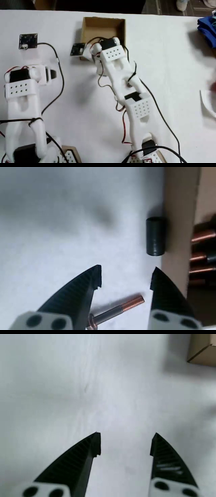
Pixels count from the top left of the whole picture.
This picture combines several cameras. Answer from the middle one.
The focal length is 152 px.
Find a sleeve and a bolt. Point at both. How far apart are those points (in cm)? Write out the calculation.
Sleeve: at (155, 236), depth ~ 14.4 cm
Bolt: at (116, 310), depth ~ 18.3 cm
Offset across the image ~ 9.2 cm
Depth offset = 18.3 - 14.4 = 3.9 cm
Straight-line distance = sqrt(offset across the image**2 + depth offset**2) = sqrt(9.2**2 + 3.9**2) = 10.0 cm
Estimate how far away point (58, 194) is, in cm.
13.6
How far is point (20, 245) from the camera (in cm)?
15.1
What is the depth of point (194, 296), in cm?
16.5
